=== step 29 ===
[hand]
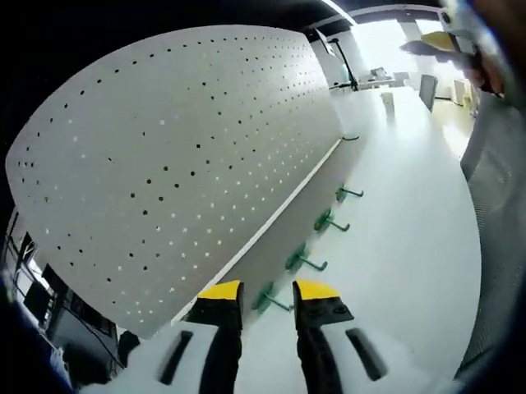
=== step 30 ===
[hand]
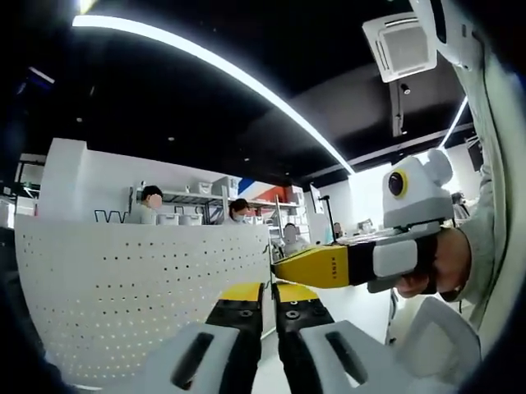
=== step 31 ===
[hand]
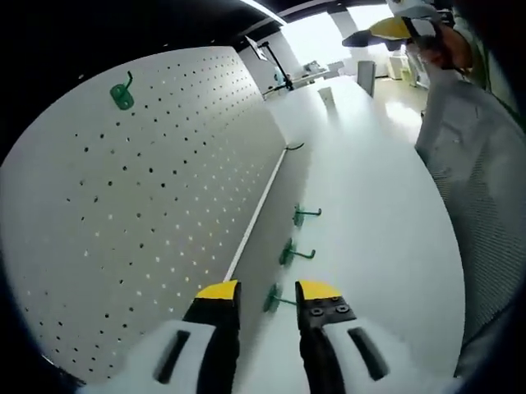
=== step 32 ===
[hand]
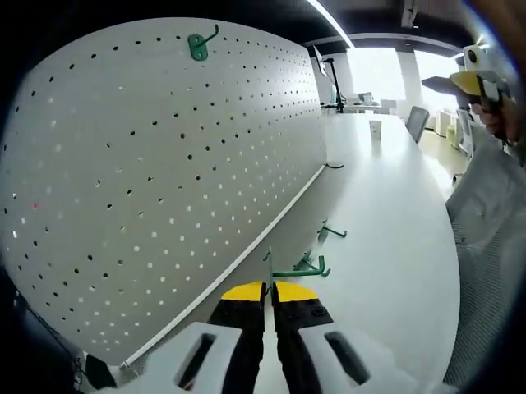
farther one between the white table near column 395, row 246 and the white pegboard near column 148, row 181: The white table
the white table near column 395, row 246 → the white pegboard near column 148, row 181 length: 0.33 m
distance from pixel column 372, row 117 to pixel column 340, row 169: 1.23 m
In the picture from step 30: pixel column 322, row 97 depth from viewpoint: 2.29 m
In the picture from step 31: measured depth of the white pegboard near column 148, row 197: 0.17 m
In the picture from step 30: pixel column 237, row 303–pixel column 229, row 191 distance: 3.14 m
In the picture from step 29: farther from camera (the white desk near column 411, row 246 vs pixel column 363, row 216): Pixel column 363, row 216
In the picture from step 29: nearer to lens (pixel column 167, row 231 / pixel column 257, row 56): Pixel column 167, row 231
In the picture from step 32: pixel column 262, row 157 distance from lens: 0.27 m
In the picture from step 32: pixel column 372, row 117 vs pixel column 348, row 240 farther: Pixel column 372, row 117
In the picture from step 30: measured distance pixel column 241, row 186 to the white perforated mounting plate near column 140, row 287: 4.12 m
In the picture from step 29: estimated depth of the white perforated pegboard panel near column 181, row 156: 0.19 m
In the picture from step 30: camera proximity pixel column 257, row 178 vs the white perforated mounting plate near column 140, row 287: The white perforated mounting plate near column 140, row 287
